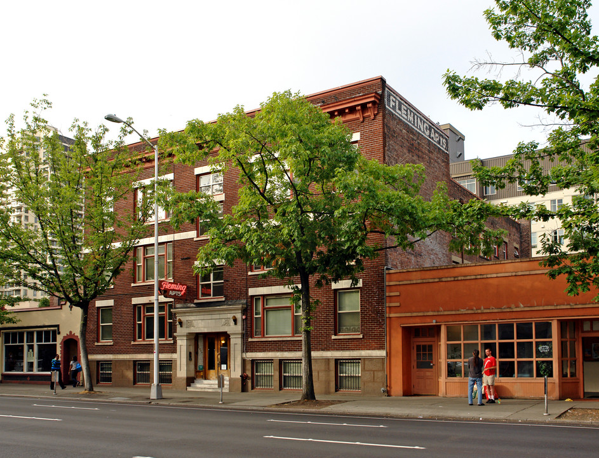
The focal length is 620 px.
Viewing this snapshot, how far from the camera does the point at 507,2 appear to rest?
16.9 meters

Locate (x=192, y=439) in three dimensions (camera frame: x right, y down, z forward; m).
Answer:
(-2.27, 4.43, 13.09)

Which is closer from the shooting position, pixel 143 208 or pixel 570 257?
pixel 570 257

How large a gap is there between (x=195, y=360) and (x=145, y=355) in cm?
311

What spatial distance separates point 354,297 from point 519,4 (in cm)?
1282

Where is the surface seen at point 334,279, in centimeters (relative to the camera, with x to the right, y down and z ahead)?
(119, 172, 2117)

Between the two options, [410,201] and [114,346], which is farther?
[114,346]

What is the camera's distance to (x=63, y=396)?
27.1 meters

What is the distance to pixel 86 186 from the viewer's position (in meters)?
28.6

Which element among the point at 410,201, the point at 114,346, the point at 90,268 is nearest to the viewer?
the point at 410,201

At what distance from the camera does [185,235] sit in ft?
99.5

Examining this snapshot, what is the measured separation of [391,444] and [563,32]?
37.7 feet

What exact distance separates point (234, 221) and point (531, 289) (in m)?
10.4

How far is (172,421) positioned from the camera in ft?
54.6

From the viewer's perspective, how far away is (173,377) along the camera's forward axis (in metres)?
29.6

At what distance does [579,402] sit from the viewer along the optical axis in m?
19.2

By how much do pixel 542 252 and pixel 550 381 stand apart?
576 centimetres

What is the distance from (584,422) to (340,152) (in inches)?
401

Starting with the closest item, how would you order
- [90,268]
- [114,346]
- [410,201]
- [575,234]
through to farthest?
[575,234] < [410,201] < [90,268] < [114,346]

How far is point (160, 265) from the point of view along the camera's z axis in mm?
31656

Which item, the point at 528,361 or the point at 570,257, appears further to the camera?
the point at 528,361

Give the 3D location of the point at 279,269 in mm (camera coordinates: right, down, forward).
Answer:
(-699, 1388, 21344)

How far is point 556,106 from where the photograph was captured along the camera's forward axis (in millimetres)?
16031
